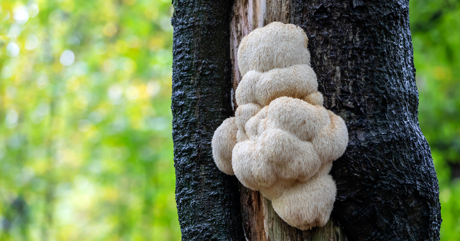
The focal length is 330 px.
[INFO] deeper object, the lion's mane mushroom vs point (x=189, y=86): Point (x=189, y=86)
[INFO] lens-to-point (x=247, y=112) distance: 61.0 centimetres
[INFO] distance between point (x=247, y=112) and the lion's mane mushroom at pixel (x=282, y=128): 8.6 centimetres
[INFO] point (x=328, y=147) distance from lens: 55.2 centimetres
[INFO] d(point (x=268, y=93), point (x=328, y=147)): 13.8 centimetres
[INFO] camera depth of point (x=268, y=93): 58.7 centimetres
